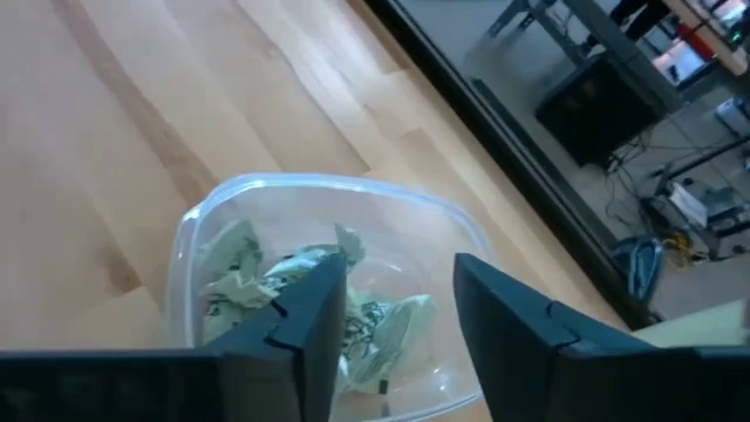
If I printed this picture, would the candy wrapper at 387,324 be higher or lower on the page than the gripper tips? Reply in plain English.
The candy wrapper at 387,324 is lower in the picture.

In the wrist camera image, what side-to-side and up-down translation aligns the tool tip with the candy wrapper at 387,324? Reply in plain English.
Translate 0.4 cm to the left and 5.5 cm down.

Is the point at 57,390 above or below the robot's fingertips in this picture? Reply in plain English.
The point at 57,390 appears below the robot's fingertips in the picture.

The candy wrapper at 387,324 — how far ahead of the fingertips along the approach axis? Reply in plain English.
About 4.9 cm, forward only.

